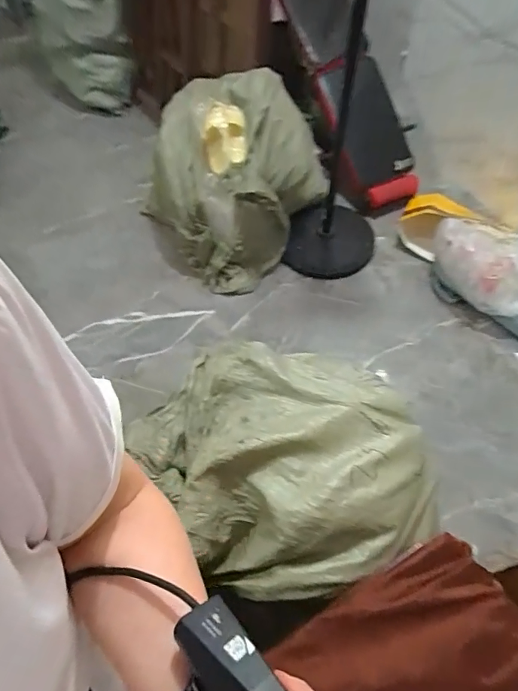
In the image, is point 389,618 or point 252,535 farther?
point 252,535

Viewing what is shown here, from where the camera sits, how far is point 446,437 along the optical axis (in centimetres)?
140.6

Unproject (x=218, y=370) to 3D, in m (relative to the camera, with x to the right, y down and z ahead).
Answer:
(-0.089, 0.056, 0.945)

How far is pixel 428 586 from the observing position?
0.465m

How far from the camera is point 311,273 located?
1.753 m

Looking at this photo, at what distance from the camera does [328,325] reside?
5.488 feet

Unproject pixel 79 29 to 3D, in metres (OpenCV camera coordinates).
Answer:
(-0.903, -1.587, 2.326)

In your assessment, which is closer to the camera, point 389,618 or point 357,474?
point 389,618

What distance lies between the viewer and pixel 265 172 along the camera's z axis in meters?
1.603

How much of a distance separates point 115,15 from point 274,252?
1.557m

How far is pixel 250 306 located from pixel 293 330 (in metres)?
0.200

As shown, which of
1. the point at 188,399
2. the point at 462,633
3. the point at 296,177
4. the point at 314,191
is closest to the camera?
the point at 462,633

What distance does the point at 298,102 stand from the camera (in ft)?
6.385

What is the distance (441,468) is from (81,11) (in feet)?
8.753

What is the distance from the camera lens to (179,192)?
5.459ft

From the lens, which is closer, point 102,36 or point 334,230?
point 334,230

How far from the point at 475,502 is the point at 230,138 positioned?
1.483 m

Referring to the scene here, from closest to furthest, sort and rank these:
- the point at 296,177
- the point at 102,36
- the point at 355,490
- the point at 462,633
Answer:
the point at 462,633 < the point at 355,490 < the point at 296,177 < the point at 102,36

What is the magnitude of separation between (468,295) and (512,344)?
23.1 centimetres

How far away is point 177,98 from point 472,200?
1.344 m

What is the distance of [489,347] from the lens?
62.50 inches

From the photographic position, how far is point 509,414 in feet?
5.057

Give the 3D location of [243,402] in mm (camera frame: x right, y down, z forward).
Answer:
(-32, 124, 927)
